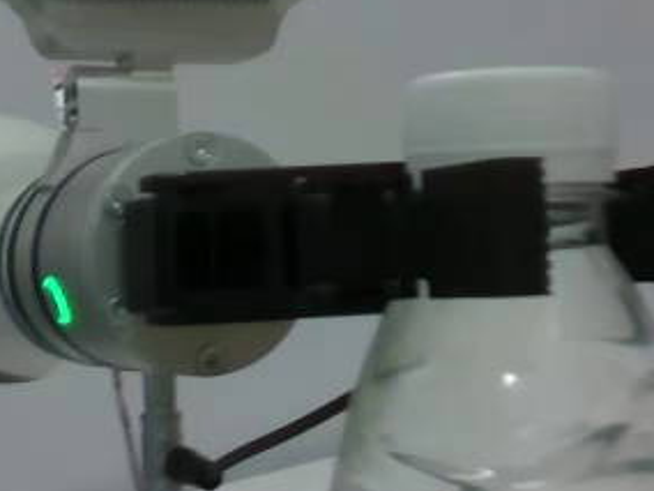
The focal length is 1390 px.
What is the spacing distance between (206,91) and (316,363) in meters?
0.181

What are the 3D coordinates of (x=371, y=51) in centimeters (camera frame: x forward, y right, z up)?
(82.9, 2.7, 11.5)

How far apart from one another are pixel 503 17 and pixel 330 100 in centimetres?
11.6

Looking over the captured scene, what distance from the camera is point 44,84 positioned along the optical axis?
787mm

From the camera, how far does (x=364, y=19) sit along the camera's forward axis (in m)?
0.824

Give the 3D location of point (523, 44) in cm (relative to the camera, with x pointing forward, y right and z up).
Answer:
(84.9, 11.9, 12.1)

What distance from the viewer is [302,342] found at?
2.811 ft

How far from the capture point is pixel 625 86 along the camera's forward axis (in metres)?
0.869

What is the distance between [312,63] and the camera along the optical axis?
2.700 ft

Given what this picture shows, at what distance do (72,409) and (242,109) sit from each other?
205 millimetres

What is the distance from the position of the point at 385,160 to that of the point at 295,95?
0.068 m

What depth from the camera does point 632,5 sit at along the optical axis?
2.816 feet

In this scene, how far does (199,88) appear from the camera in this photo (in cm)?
81.3

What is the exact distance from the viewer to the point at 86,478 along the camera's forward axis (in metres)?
0.834

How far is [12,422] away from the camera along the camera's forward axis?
2.681 ft

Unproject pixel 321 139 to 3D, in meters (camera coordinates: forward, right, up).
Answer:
(0.833, -0.003, 0.063)
